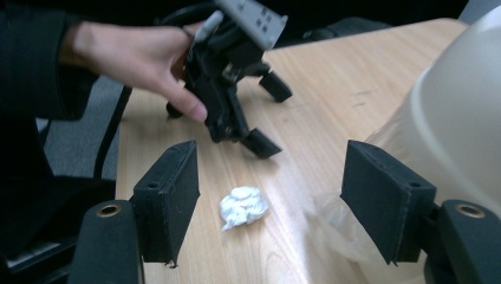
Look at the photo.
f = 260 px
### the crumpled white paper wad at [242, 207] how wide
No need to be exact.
My estimate is 41 mm.

